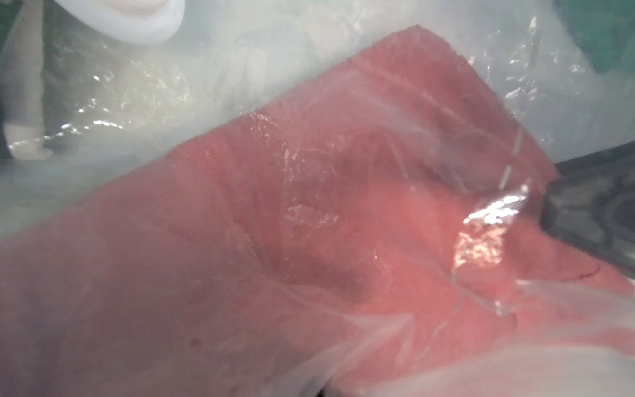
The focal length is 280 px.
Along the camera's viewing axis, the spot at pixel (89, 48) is 119 millimetres out.
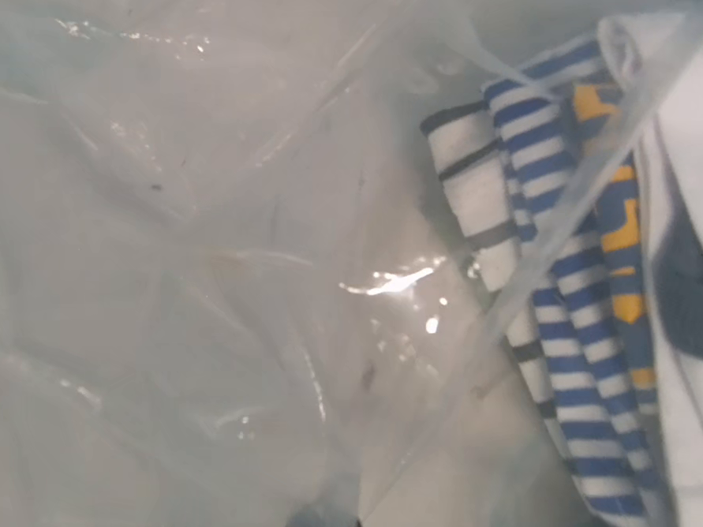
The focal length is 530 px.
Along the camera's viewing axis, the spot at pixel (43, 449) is 164 millimetres out.
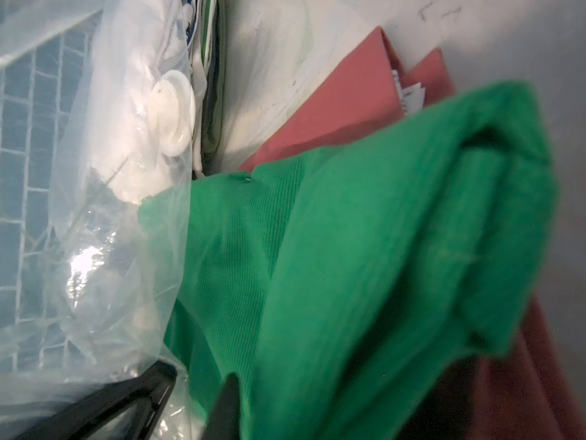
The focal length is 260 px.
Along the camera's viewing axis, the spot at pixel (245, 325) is 123 millimetres out.
